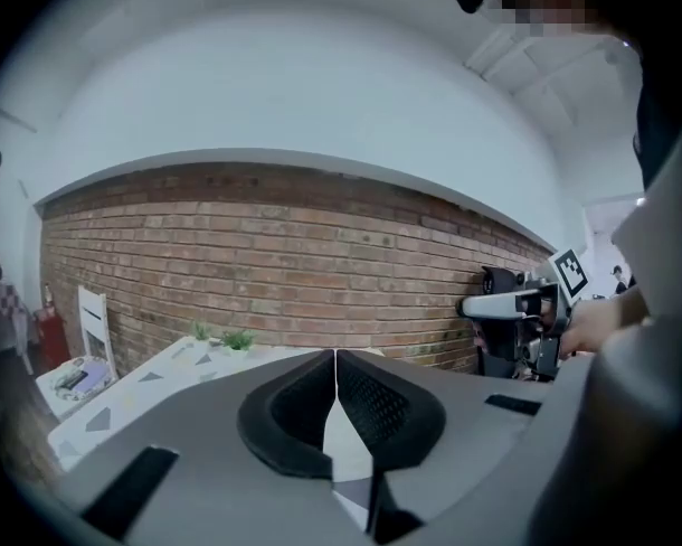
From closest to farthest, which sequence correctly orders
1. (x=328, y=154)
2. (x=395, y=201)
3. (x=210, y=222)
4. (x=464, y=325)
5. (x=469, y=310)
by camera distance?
(x=469, y=310) → (x=328, y=154) → (x=210, y=222) → (x=395, y=201) → (x=464, y=325)

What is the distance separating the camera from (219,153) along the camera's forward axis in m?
0.411

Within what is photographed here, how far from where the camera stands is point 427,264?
2.309 feet

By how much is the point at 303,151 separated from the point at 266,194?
0.702ft

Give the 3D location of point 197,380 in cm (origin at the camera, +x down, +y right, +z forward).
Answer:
(28.9, -37.4, 31.5)

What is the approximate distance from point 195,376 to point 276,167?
742 millimetres

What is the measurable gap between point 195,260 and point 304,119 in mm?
640

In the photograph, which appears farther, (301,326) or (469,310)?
(301,326)

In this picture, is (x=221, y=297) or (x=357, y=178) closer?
(x=221, y=297)

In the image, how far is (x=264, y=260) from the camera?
1.871 ft

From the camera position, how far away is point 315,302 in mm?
616

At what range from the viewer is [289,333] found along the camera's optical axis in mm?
602

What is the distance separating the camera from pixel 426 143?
0.527 metres

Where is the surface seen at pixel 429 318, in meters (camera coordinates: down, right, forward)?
(0.210, 0.411, 0.721)

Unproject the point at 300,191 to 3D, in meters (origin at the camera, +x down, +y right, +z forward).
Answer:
(-0.303, -0.151, 0.580)

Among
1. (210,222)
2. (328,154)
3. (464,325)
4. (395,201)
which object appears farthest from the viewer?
(464,325)

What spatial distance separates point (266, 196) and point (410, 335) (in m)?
0.825

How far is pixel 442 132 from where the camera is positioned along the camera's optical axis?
0.543 metres

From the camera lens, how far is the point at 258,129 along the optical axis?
402mm

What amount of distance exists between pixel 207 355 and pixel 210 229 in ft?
1.464

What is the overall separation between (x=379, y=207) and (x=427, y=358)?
74.2cm

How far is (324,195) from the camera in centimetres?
59.9

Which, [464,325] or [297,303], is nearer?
[297,303]
